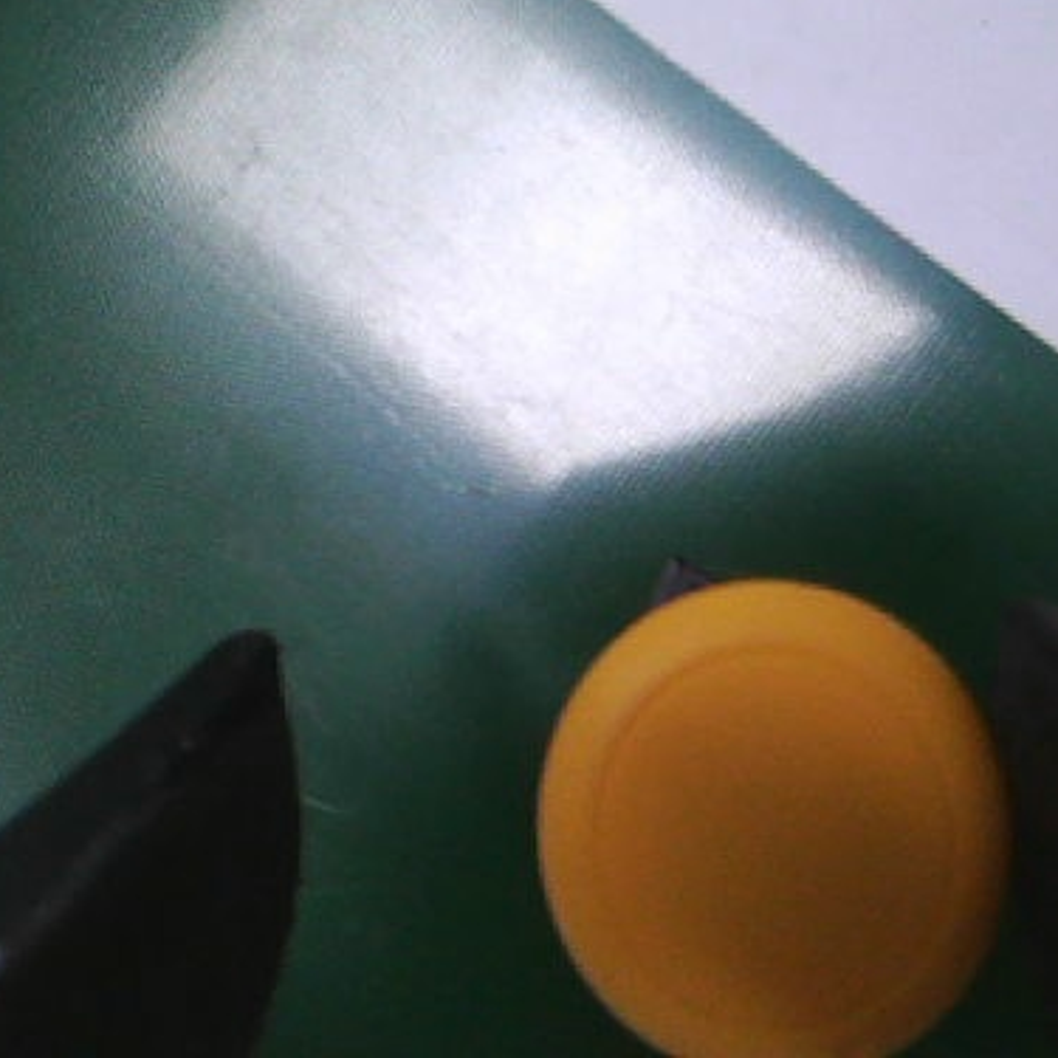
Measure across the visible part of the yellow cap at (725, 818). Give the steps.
True size ≈ 3.7 cm
Opposite edges: (537, 818), (1005, 818)
Apparent size = 1005 − 537 = 468 px
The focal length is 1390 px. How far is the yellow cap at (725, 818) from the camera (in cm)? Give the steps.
Distance = focal length × true size / apparent size = 1390 × 3.7 / 468 = 11.0 cm
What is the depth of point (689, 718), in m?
0.110
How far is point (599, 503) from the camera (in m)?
0.188
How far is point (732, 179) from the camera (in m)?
0.193
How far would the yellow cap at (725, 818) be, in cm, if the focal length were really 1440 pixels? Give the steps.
Distance = focal length × true size / apparent size = 1440 × 3.7 / 468 = 11.4 cm
